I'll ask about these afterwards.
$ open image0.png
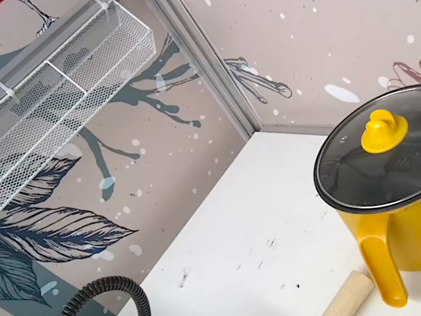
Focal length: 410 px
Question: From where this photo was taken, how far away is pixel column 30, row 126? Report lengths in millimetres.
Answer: 687mm

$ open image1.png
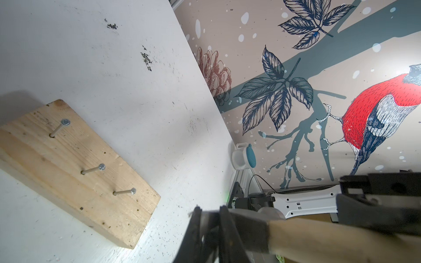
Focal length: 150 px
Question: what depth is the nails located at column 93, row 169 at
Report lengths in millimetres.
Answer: 174mm

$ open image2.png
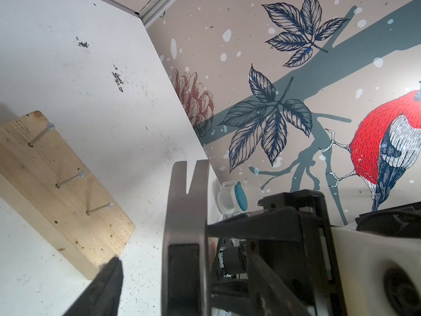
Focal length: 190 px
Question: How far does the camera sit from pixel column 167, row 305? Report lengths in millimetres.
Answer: 88mm

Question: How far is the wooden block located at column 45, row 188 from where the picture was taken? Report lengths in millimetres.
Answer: 196mm

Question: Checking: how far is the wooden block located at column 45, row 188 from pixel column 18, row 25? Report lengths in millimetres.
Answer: 261mm

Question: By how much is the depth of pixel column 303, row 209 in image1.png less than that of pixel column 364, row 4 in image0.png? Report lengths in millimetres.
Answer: 135mm

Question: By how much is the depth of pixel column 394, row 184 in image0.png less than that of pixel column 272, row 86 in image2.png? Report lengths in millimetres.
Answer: 296mm

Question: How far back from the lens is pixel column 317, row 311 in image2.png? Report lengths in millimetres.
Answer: 128mm

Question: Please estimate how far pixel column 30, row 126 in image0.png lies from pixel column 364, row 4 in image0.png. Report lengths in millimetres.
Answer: 512mm

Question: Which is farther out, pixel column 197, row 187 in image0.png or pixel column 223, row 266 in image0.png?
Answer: pixel column 197, row 187 in image0.png

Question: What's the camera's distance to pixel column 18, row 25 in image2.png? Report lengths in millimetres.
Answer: 259mm

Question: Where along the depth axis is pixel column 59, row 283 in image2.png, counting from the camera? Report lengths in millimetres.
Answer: 212mm

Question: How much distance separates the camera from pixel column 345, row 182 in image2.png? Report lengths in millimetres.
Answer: 715mm

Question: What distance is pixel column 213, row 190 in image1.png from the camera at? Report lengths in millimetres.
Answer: 473mm

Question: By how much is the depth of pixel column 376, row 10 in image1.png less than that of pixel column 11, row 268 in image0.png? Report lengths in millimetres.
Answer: 305mm

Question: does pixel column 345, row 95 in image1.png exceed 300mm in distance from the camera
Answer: yes

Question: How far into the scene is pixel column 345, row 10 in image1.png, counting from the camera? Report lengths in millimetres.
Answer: 441mm

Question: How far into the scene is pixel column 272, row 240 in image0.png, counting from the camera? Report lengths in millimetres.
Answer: 615mm

